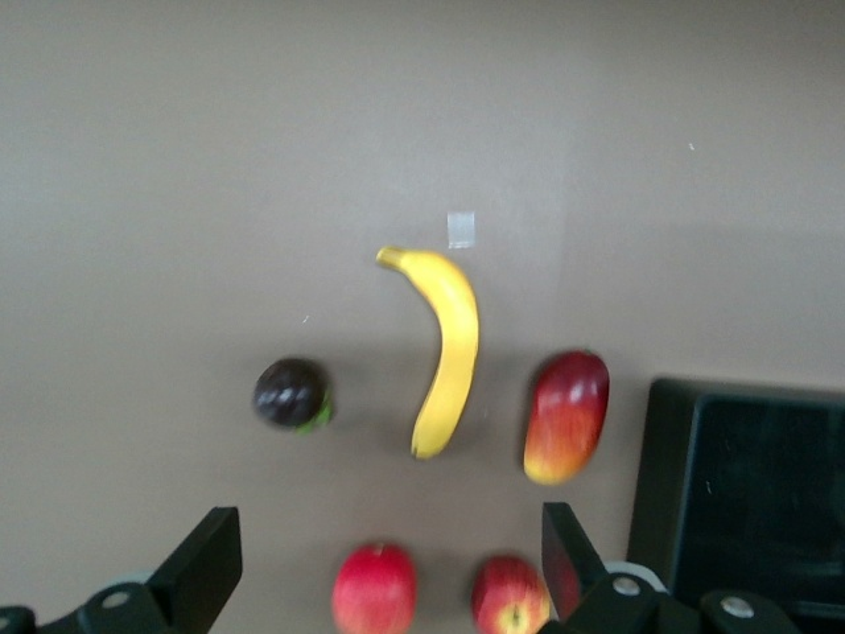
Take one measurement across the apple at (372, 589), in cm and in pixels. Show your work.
True size ≈ 7.2 cm
Edges: (333, 589), (415, 589)
Apparent size = 415 − 333 = 82 px
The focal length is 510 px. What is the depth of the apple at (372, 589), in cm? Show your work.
Distance from the camera = focal length × true size / apparent size = 510 × 7.2 / 82 = 44.8 cm
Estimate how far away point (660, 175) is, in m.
0.452
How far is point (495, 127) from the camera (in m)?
0.447
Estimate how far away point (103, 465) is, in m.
0.487
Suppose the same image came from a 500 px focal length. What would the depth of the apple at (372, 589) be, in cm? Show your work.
Distance from the camera = focal length × true size / apparent size = 500 × 7.2 / 82 = 43.9 cm
